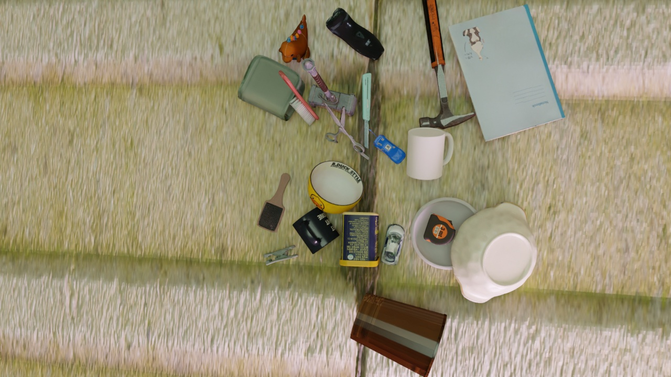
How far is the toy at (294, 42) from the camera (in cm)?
103.2
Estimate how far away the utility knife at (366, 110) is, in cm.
105.2
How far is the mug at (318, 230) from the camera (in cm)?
101.8
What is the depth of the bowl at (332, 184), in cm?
102.3
